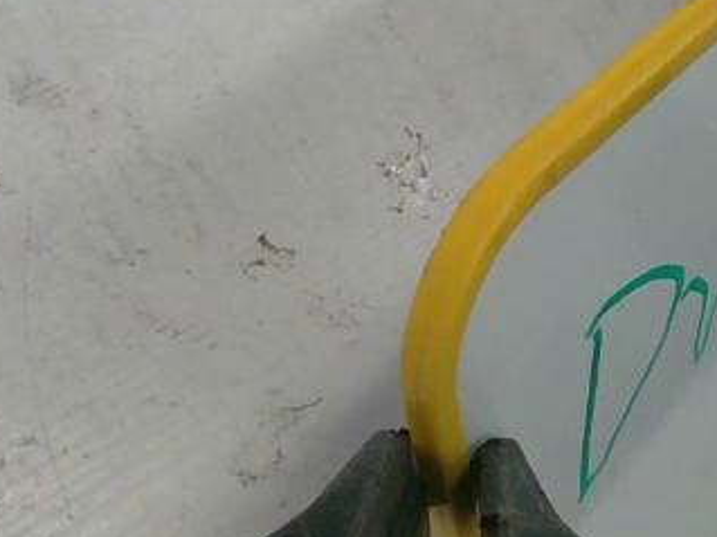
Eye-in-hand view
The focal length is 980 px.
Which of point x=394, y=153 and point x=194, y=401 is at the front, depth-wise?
Point x=194, y=401
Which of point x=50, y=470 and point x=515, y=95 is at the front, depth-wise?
Point x=50, y=470
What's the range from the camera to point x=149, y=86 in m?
0.369m
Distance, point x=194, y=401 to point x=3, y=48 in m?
0.138m
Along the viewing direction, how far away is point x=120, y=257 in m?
0.345m
